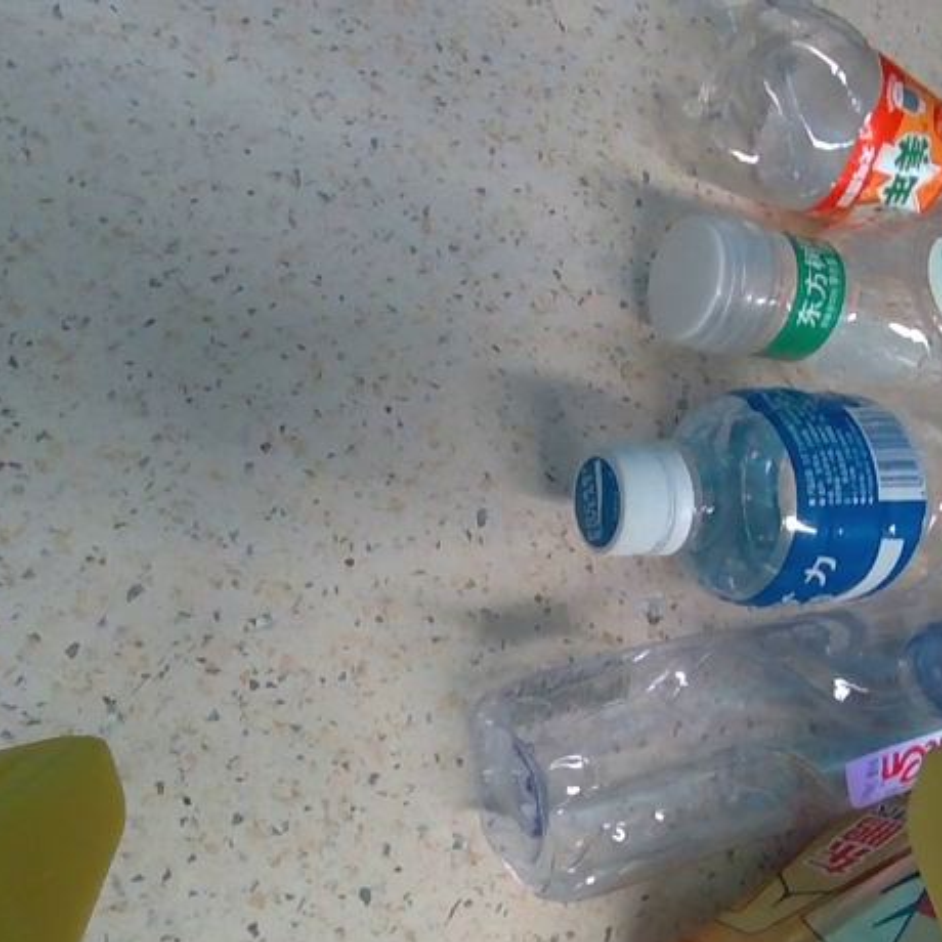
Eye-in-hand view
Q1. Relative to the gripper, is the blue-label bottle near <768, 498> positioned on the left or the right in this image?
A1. right

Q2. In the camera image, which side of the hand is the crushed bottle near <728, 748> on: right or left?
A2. right

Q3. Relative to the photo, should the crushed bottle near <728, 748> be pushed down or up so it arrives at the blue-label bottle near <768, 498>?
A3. up

